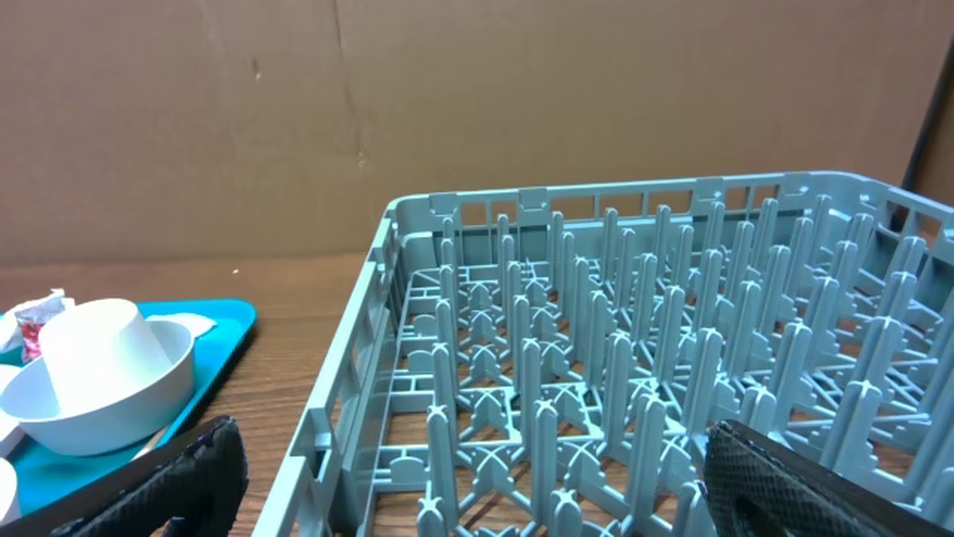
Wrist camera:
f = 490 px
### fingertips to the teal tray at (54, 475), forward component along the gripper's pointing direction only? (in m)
0.163 metres

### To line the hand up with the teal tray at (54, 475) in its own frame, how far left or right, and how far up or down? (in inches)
11.2 inches left, 7.6 inches down

